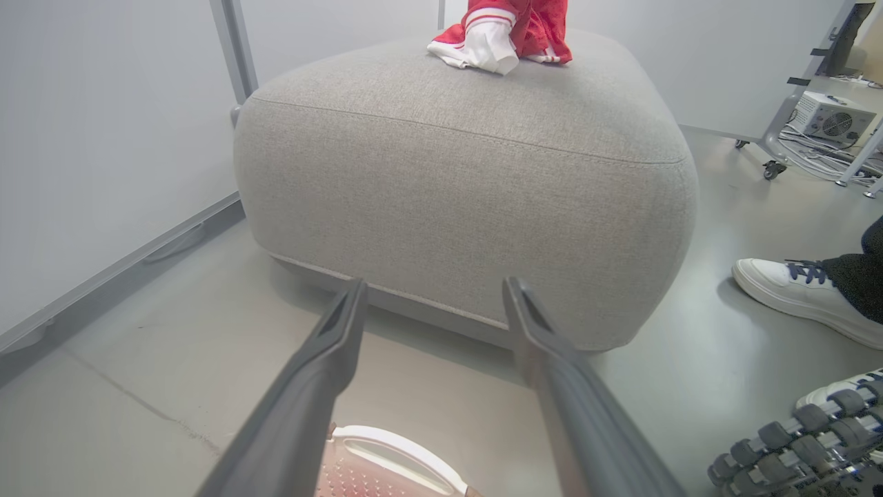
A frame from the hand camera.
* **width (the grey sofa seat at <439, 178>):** 0.30 m.
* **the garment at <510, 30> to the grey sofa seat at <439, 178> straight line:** 0.20 m.
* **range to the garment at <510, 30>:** 0.37 m.
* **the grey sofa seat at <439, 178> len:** 0.50 m.
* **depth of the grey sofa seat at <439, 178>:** 0.31 m.
